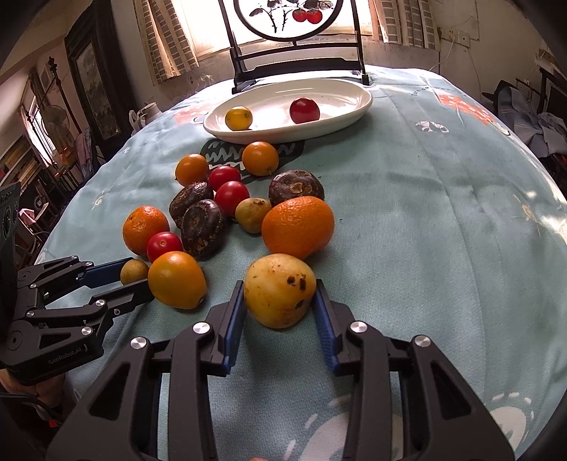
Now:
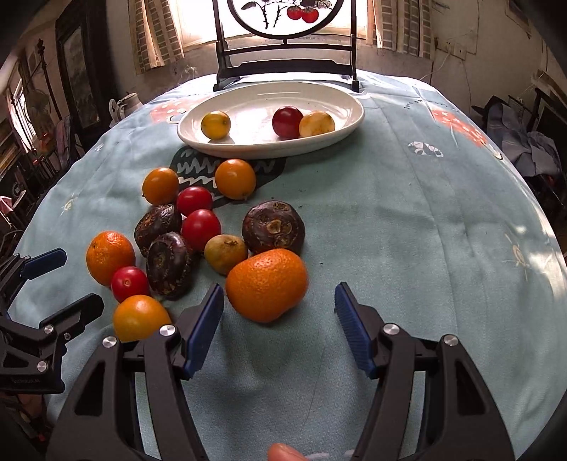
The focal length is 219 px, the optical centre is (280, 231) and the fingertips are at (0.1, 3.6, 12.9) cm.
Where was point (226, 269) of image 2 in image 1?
[256, 225]
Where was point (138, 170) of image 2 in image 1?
[168, 163]
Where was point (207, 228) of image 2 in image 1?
[237, 195]
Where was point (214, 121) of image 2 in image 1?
[237, 114]
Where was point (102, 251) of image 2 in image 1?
[139, 220]
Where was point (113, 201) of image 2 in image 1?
[145, 190]
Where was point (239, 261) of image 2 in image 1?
[268, 211]
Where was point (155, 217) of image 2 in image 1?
[189, 191]
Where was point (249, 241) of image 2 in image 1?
[275, 201]
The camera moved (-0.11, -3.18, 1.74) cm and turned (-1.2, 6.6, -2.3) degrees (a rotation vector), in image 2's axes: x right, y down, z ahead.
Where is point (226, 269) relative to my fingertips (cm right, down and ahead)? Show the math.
In image 1: (256, 225)
Lens distortion: small
With the camera's turn undone = (256, 225) rotated by (1.2, -6.6, 2.3) degrees = (230, 219)
Parallax in y = 219 - 269 = -50 px
Pixels from centre = 219 - 231 = -12 px
Depth = (focal length * move down - pixels from centre * move ahead) / parallax = (219 * (-3.18) - (-12) * 1.74) / (-50) = (-696.42 - (-20.88)) / (-50) = -675.54 / (-50) = 13.5 cm
Right of the camera = (x - centre x) * depth / focal length = (226 - 280) * 13.5 / 219 = -3.3 cm
Down from the camera = (y - centre y) * depth / focal length = (269 - 231) * 13.5 / 219 = 2.3 cm
From the fingertips = (right, down, depth) - fingertips = (-3.3, 2.3, 13.5) - (0.1, 3.6, 12.9) = (-3.4, -1.3, 0.6) cm
If I closed now, would that point be between the fingertips? maybe
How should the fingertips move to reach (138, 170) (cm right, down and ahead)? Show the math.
In image 1: (168, 163)
Lens distortion: large, but it has little effect on this depth
With the camera's turn undone = (168, 163) rotated by (1.2, -6.6, 2.3) degrees = (136, 148)
Parallax in y = 148 - 170 = -22 px
Pixels from centre = 148 - 231 = -83 px
Depth = (focal length * move down - pixels from centre * move ahead) / parallax = (219 * (-3.18) - (-83) * 1.74) / (-22) = (-696.42 - (-144.42)) / (-22) = -552 / (-22) = 25.1 cm
Right of the camera: about -19.9 cm
Down from the camera: about -8.5 cm
From the fingertips = (right, down, depth) - fingertips = (-19.9, -8.5, 25.1) - (0.1, 3.6, 12.9) = (-20.0, -12.1, 12.2) cm
If I closed now, would that point be between the fingertips? no
